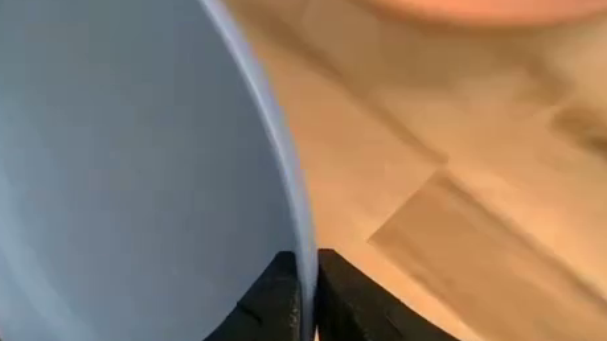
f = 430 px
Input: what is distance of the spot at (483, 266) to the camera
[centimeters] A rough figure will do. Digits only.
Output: 17
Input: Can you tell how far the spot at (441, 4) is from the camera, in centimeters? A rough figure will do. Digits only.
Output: 16
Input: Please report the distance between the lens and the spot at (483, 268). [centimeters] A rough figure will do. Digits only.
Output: 17
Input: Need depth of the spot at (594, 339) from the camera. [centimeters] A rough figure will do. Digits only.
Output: 17
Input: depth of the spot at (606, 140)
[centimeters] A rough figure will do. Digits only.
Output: 15
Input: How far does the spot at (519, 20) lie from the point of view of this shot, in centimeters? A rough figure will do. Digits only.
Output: 15
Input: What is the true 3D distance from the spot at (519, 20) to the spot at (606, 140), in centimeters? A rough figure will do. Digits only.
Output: 5
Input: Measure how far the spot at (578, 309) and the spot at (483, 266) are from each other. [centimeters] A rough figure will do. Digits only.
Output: 4
